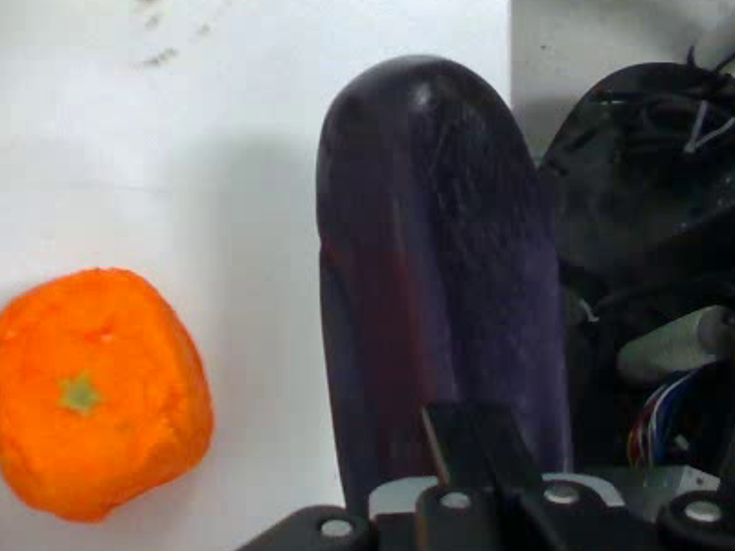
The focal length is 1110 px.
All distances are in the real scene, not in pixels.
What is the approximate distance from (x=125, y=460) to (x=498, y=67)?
165 millimetres

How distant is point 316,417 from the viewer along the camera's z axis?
0.30 metres

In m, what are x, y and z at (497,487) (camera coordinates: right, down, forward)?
(0.018, 0.030, 0.158)

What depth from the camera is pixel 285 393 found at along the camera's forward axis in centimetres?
30.2

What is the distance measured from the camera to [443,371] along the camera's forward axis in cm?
20.4

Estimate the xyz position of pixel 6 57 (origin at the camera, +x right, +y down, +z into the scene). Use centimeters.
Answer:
(-10.1, -6.1, 31.1)

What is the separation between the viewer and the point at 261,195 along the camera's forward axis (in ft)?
1.03

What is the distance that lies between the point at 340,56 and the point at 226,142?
4.2 cm

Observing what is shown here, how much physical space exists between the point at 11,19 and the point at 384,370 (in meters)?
0.17

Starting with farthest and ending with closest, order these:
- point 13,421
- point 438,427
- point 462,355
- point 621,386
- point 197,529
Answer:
1. point 621,386
2. point 197,529
3. point 13,421
4. point 462,355
5. point 438,427

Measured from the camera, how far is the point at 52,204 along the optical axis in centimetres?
30.4

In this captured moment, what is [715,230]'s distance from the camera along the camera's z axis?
0.72 meters

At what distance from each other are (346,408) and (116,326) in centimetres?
6.2

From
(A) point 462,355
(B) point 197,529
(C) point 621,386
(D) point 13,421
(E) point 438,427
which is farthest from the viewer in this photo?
(C) point 621,386

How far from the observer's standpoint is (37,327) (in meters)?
0.24

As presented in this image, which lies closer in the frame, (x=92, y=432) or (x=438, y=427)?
(x=438, y=427)

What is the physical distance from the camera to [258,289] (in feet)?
1.01

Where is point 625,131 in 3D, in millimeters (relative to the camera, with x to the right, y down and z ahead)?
(184, -103, 822)

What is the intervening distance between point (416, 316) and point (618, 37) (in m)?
0.86

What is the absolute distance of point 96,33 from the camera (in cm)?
31.7

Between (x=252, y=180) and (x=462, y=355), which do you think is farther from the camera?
(x=252, y=180)

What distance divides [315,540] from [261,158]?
18.9 centimetres

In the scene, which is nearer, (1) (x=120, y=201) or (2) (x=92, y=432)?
(2) (x=92, y=432)
